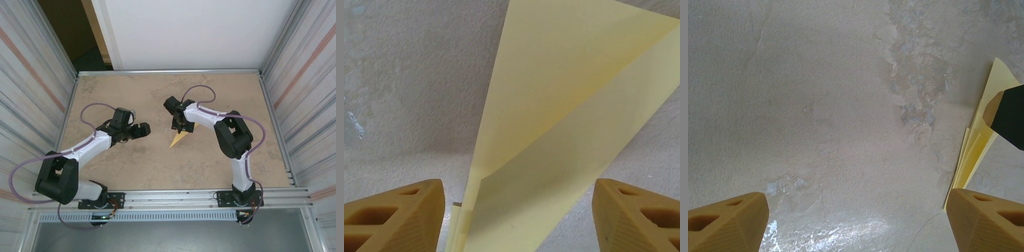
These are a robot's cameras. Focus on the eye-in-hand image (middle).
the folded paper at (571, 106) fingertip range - 4 cm
